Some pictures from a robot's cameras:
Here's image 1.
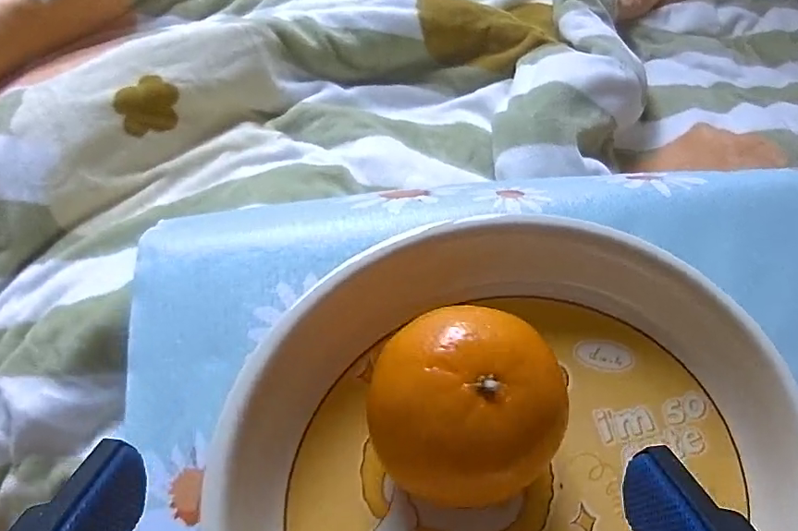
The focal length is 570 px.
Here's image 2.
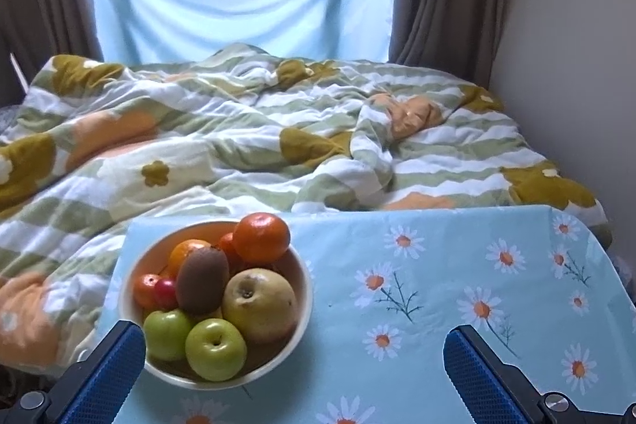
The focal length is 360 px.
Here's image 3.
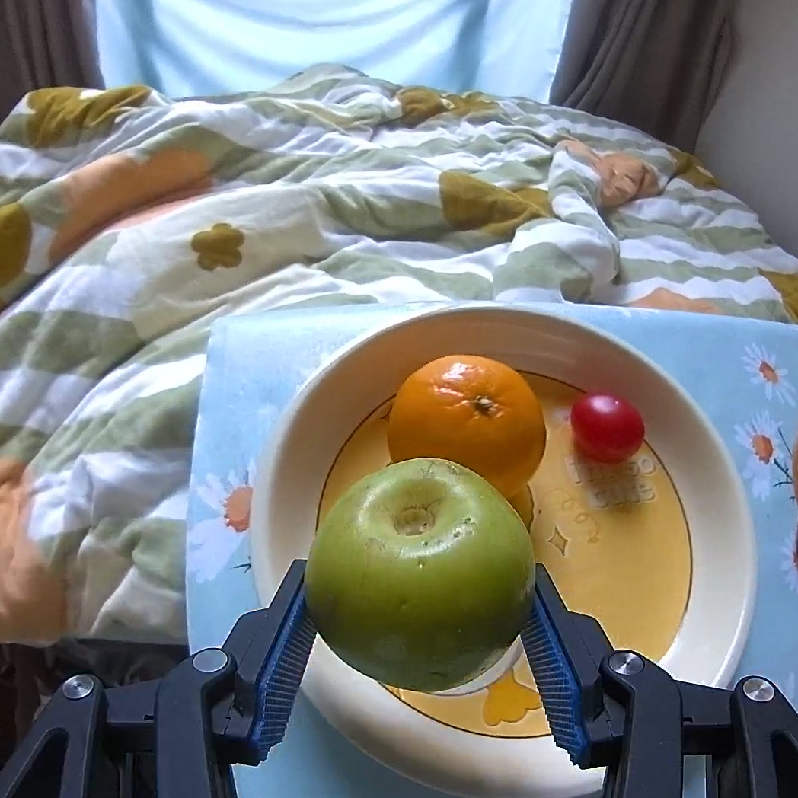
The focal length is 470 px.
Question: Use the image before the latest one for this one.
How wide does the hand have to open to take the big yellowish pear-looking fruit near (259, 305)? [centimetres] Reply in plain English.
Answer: The big yellowish pear-looking fruit near (259, 305) is approximately 7.0cm in width.

